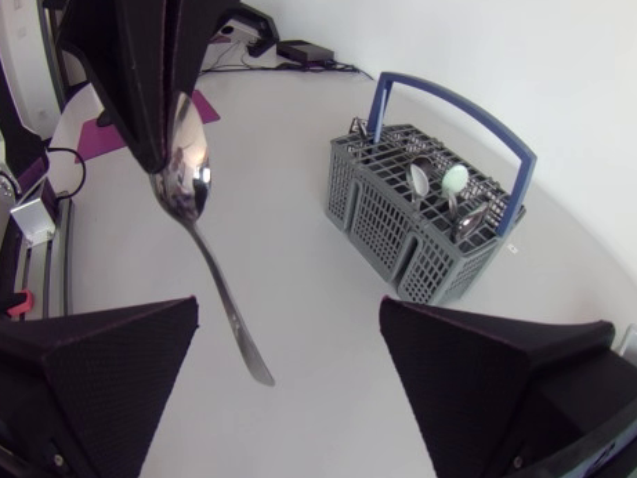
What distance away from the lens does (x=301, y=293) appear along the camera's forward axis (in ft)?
1.184

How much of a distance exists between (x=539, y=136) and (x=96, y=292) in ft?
2.853

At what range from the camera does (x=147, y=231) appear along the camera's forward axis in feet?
1.324

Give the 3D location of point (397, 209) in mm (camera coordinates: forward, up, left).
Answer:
(314, 30, -81)

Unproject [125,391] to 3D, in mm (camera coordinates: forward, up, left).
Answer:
(55, -35, 42)

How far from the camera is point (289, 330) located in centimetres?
32.7

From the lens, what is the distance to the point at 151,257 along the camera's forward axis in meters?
0.373

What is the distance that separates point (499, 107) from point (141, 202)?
2.582 ft

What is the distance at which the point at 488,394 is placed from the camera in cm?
5.0

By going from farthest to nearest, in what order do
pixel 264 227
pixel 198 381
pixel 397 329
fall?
pixel 264 227 → pixel 198 381 → pixel 397 329

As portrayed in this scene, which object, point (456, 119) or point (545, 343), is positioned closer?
point (545, 343)

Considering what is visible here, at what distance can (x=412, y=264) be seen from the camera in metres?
0.323

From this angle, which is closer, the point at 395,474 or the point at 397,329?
the point at 397,329

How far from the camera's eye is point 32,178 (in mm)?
284

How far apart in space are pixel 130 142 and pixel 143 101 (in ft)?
0.054

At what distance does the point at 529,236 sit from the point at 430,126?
38.5cm

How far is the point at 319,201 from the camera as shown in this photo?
47.6cm
